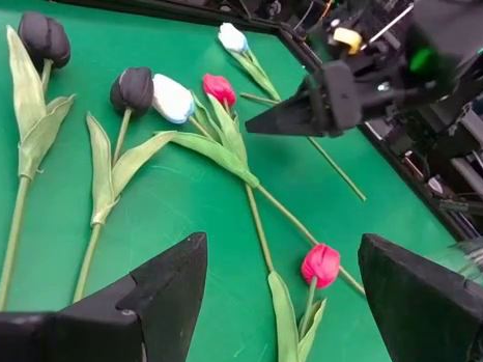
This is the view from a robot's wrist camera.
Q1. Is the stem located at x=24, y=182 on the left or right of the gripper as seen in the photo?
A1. Left

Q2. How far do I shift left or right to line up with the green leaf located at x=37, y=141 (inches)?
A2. 5.5 in left

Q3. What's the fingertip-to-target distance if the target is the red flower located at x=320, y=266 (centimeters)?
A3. Around 20.3 cm

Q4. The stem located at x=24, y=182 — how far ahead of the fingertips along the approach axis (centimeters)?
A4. Around 8.5 cm

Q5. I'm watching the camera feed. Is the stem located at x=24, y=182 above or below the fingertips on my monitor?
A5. Above

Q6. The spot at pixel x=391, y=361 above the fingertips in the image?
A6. No

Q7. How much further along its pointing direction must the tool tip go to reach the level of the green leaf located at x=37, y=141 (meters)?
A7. Around 0.109 m

